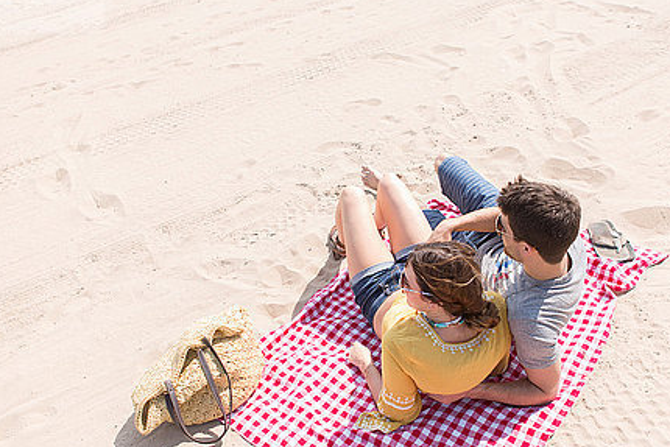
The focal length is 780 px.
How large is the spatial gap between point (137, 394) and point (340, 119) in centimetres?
342

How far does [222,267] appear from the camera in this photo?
17.2 ft

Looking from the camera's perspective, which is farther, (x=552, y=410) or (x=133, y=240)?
(x=133, y=240)

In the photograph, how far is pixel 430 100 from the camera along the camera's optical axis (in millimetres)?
6768

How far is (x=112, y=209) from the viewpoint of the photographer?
588 cm

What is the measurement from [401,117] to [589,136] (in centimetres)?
153

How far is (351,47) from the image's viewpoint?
7.73 m

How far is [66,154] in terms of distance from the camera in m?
6.51

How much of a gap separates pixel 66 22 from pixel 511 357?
6.74m

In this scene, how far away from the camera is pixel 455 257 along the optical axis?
3209 mm

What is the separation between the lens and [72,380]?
14.8 feet

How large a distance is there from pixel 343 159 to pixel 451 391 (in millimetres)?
2930

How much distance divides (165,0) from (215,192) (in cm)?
398

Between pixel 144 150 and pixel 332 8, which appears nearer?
pixel 144 150

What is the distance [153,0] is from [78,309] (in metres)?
5.16

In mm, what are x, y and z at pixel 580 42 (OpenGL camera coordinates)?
(2294, 1689, -7308)

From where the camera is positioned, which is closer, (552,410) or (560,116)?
(552,410)

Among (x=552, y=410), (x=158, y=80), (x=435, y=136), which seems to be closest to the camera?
(x=552, y=410)

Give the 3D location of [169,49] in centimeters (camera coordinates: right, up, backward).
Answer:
(-170, 178, -800)

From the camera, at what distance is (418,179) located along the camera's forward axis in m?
5.81

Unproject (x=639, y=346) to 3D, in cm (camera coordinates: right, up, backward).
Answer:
(167, -68, -428)

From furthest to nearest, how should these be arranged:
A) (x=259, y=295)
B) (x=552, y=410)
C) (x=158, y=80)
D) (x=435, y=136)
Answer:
(x=158, y=80) → (x=435, y=136) → (x=259, y=295) → (x=552, y=410)

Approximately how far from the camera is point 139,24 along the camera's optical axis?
8575 mm
